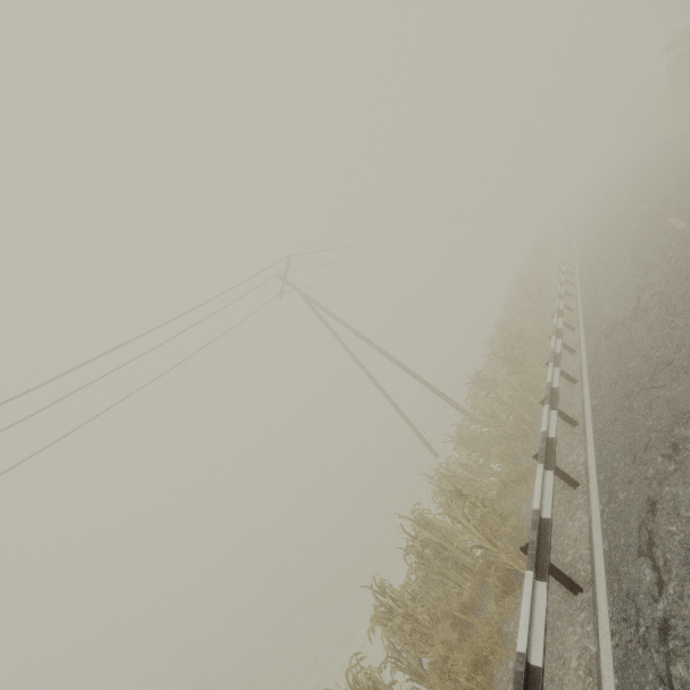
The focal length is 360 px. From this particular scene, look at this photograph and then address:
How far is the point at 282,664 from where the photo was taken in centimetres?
2029

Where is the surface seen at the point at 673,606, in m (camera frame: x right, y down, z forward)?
(3.23, 2.57, 3.56)

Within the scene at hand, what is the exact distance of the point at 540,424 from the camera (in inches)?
392

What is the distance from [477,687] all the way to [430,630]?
132 centimetres

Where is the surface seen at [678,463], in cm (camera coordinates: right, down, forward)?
(428, 152, 466)

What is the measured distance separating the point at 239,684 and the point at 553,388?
110 ft

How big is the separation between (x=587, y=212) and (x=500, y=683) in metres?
35.0

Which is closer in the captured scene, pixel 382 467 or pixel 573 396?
pixel 573 396

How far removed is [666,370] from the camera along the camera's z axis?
6.18 metres

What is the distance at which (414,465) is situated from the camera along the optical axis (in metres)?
26.7

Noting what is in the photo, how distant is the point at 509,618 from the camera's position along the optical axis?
5824 millimetres

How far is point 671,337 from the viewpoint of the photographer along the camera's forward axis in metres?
6.70

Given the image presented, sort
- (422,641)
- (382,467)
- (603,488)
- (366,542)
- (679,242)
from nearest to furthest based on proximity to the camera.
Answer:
1. (603,488)
2. (422,641)
3. (679,242)
4. (366,542)
5. (382,467)

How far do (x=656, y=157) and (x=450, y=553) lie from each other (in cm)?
2430

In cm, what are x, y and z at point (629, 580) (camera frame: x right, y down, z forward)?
(330, 273, 421)

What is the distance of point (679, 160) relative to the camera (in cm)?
1505

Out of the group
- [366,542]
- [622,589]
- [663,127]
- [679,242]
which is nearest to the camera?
[622,589]

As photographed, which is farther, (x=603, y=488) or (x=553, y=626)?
(x=603, y=488)

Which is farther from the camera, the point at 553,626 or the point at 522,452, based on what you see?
the point at 522,452

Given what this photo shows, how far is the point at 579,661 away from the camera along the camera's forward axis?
427cm

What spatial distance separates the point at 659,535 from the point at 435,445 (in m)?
21.2

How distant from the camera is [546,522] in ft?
17.3
